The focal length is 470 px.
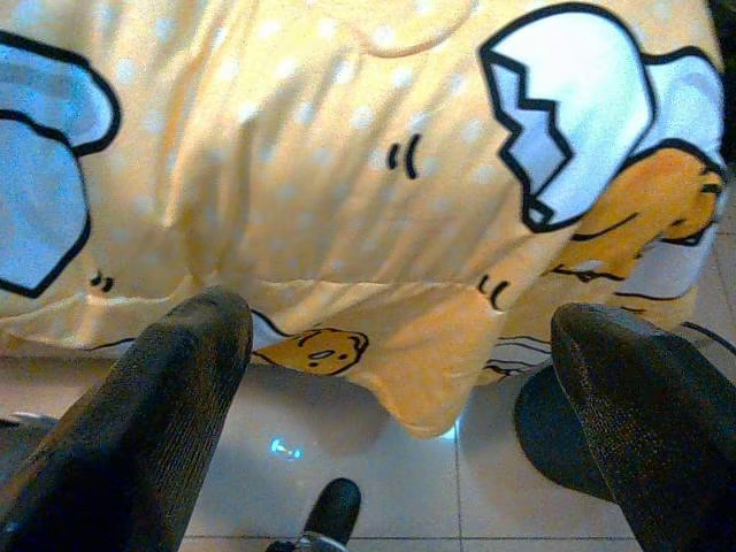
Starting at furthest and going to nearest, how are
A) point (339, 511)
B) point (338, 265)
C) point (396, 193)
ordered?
point (339, 511) → point (338, 265) → point (396, 193)

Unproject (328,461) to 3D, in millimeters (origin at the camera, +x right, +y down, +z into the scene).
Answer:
(-61, 294, 726)

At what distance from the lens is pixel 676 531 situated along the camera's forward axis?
0.220ft

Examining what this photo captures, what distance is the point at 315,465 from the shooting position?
724 millimetres

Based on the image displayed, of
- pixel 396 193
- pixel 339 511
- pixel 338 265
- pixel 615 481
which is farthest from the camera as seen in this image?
pixel 339 511

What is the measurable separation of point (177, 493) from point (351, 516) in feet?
2.223

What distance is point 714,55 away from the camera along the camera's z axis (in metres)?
0.280

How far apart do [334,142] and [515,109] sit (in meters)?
0.096

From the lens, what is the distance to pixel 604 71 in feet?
0.799

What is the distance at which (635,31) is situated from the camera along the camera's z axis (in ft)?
0.813

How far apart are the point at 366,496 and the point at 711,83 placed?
674 millimetres

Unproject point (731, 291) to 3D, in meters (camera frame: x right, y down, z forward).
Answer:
(0.696, 0.034, 0.883)

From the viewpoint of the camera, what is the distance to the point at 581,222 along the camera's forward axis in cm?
29.4

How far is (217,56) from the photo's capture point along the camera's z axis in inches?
9.00

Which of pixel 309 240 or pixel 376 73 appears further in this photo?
pixel 309 240

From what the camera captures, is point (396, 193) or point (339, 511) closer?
point (396, 193)

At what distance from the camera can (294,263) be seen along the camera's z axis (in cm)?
31.6

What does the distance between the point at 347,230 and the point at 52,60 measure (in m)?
0.169

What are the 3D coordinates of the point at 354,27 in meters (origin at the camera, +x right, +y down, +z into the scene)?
(-0.006, -0.124, 0.233)

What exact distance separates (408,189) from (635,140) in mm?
128

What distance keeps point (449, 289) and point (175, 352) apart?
11.52 inches

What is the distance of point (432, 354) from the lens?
1.362 feet

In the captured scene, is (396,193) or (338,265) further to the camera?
(338,265)
